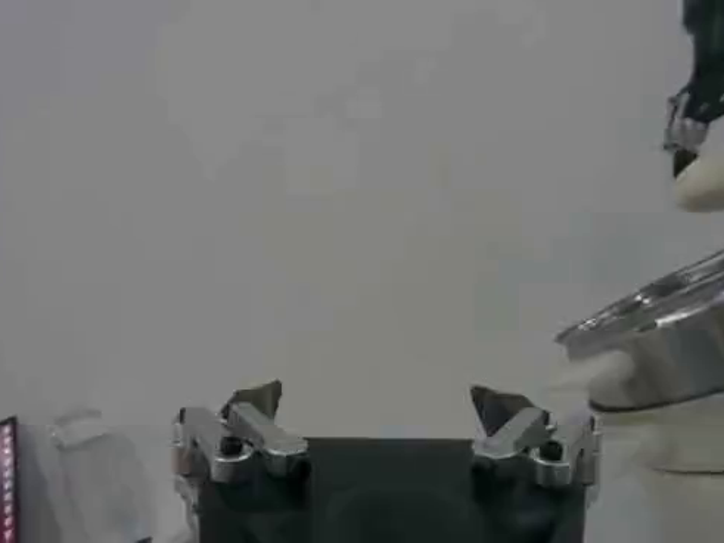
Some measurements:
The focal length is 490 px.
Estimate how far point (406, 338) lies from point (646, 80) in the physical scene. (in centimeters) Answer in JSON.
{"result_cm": 51.9}
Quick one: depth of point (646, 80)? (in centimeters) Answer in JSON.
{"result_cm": 71.8}
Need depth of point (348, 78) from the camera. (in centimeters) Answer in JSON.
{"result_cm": 71.8}
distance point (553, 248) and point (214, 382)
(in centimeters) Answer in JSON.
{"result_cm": 52.1}
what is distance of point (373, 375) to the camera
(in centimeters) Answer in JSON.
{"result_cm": 68.2}
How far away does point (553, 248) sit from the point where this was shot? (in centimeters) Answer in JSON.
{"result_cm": 70.4}
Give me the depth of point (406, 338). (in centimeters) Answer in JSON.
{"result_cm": 68.6}
